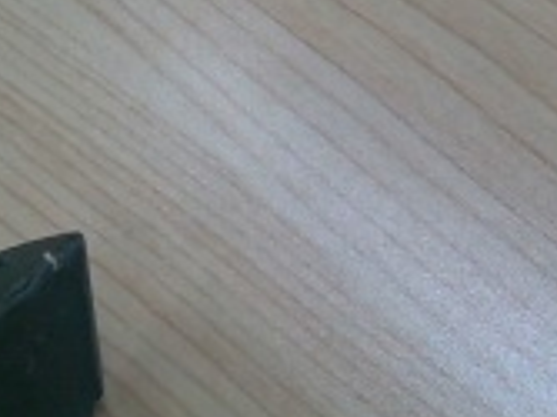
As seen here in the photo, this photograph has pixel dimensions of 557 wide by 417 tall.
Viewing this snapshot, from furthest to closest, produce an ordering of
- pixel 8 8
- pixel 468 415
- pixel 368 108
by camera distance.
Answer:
pixel 8 8 → pixel 368 108 → pixel 468 415

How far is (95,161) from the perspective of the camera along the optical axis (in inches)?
4.71

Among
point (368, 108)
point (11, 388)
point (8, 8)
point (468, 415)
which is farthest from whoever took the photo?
point (8, 8)

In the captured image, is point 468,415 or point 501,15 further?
point 501,15

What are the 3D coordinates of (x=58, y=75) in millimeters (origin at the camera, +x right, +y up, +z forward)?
(-36, 22, 129)

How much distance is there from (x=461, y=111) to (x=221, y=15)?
0.05 metres

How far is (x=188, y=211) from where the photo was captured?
11.3 centimetres

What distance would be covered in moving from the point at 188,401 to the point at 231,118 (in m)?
0.04

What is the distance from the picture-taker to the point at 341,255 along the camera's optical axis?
0.348 feet

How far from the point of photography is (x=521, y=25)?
120 mm

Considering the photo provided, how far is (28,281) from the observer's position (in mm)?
77

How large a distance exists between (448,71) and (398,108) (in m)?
0.01

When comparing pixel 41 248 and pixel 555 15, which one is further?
pixel 555 15

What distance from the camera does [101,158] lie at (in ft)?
0.39

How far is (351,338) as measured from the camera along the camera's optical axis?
0.10 m

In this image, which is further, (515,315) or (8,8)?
(8,8)

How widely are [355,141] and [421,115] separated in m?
0.01

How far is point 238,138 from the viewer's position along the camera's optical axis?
0.12 m

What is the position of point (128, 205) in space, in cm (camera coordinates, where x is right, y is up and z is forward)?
(-2.2, 0.1, 11.5)

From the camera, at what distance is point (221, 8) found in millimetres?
130

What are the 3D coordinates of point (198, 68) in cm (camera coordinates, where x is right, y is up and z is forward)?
(-1.3, 2.4, 12.5)

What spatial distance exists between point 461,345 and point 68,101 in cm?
7.5

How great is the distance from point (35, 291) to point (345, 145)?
0.05 meters
